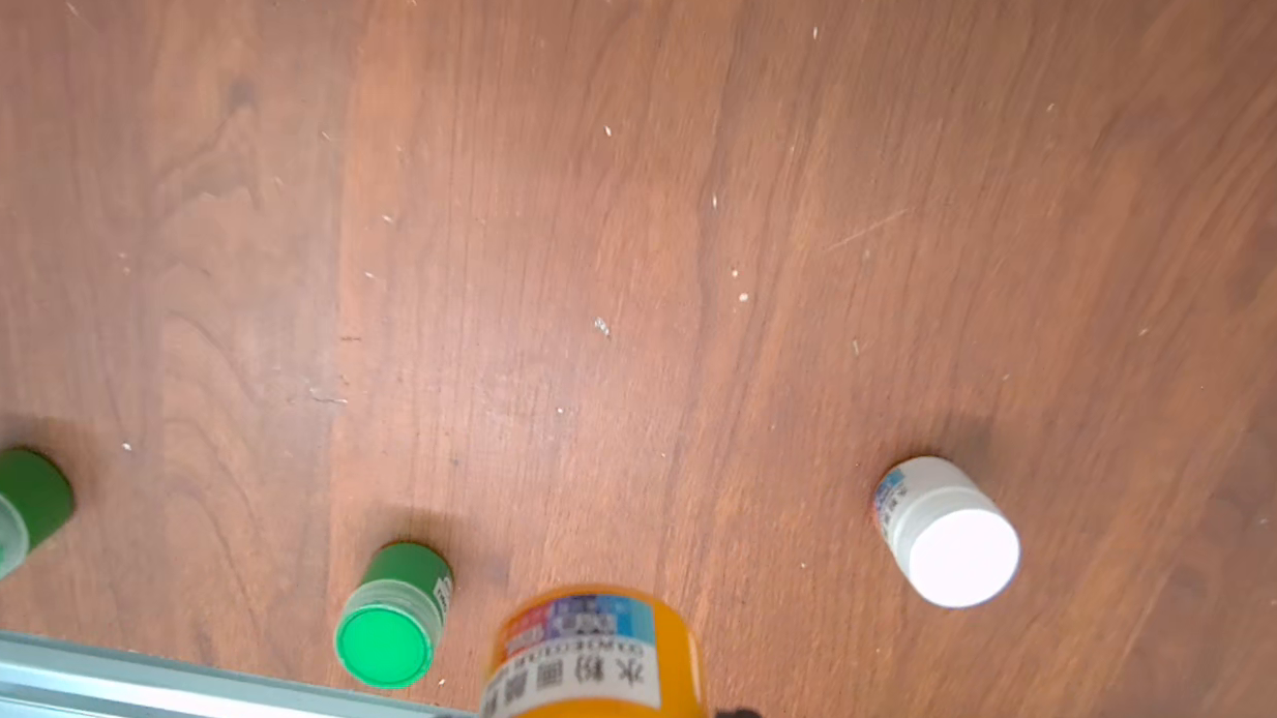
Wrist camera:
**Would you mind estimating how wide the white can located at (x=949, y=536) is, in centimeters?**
around 3.2 cm

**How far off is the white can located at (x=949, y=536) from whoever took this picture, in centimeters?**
around 20.7 cm

